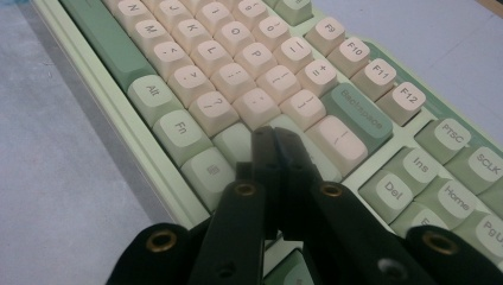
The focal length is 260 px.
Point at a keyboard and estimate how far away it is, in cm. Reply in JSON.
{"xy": [237, 76], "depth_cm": 12.7}
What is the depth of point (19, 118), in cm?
12.8
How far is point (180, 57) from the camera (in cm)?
12.8
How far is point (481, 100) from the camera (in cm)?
20.3
